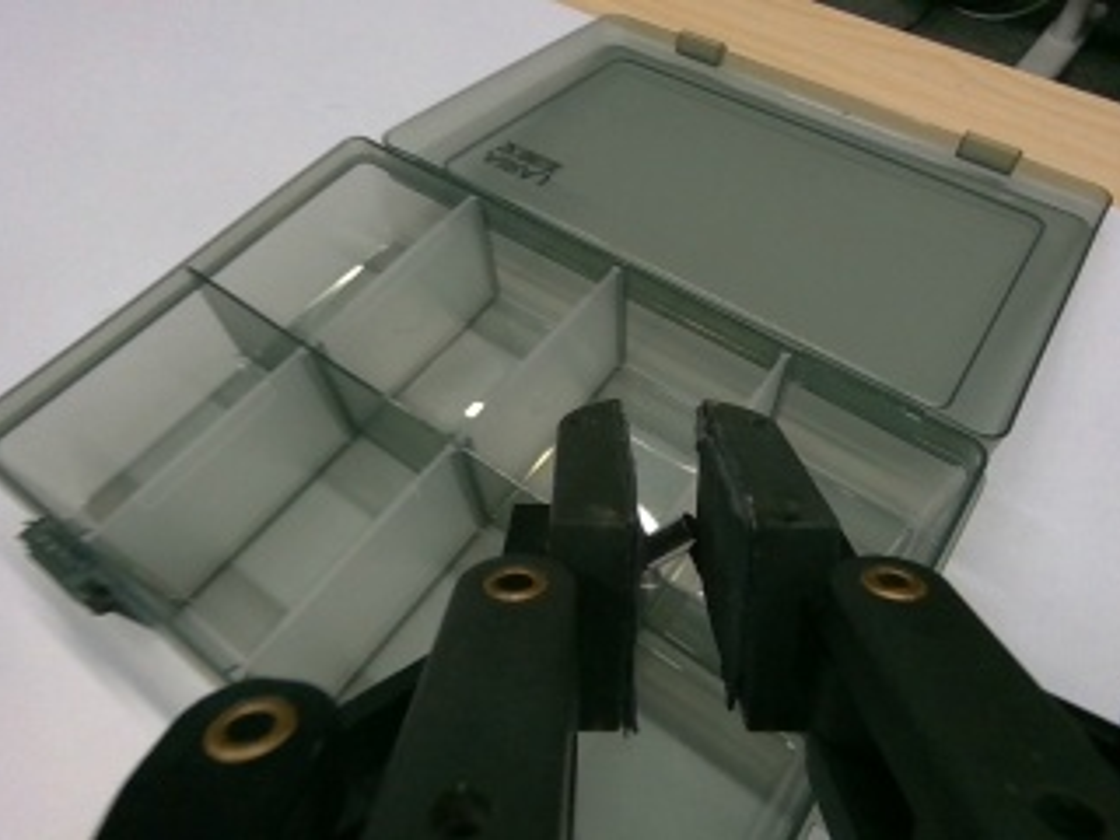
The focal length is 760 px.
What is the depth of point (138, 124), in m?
0.302
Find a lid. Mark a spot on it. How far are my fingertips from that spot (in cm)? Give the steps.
Where the fingertips would meet: pixel (657, 462), depth ≈ 11.2 cm
Lid: pixel (880, 236), depth ≈ 24.7 cm
Ahead = object depth − fingertip depth = 24.7 − 11.2 = 13.5 cm
Right of the fingertips ≈ 8.3 cm
Down from the fingertips ≈ -6.6 cm
Straight-line distance = √(ahead² + right² + down²) = √(13.5² + 8.3² + (-6.6)²) = 17.2 cm
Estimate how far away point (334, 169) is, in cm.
22.3
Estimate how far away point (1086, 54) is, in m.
1.385
